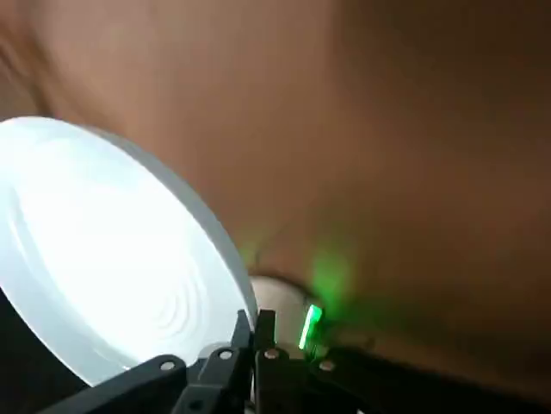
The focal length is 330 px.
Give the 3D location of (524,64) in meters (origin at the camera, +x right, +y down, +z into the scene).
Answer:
(0.178, -0.103, 0.237)

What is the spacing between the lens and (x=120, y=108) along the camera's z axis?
1.269 ft

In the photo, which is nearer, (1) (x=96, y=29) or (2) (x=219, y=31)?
(2) (x=219, y=31)

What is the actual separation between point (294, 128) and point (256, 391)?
286 millimetres

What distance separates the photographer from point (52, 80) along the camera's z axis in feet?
1.260

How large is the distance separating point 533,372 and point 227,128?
659 mm

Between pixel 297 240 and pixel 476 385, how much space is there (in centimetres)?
52.0

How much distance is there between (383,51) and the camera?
10.15 inches

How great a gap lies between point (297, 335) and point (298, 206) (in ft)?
0.835

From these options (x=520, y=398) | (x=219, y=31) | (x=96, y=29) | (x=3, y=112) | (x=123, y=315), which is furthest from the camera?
(x=520, y=398)

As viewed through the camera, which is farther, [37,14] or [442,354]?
[442,354]

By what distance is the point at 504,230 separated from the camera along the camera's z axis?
1.180 ft

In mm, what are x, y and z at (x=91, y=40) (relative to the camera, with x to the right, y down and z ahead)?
(-183, -166, 327)

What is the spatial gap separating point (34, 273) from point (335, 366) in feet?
0.644

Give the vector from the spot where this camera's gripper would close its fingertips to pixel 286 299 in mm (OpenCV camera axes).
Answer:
(25, 101, 415)

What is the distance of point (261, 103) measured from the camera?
1.073 feet

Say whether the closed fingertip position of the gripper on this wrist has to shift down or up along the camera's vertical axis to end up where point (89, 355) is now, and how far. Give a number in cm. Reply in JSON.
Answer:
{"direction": "down", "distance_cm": 4.0}

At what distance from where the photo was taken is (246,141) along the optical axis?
0.371 meters

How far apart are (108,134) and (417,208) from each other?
13.12 inches

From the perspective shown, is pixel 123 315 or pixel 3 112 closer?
pixel 123 315

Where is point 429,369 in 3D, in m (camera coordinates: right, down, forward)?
(0.325, 0.343, 0.706)

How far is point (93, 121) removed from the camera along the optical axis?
41.7 centimetres

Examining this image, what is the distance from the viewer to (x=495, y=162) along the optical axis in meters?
0.302

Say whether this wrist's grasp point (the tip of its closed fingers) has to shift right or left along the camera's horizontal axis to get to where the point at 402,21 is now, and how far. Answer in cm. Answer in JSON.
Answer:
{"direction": "right", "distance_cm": 9.9}

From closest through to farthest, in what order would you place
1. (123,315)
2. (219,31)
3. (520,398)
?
(123,315), (219,31), (520,398)

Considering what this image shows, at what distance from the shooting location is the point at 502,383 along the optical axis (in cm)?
65.0

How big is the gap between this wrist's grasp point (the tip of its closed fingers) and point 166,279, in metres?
0.056
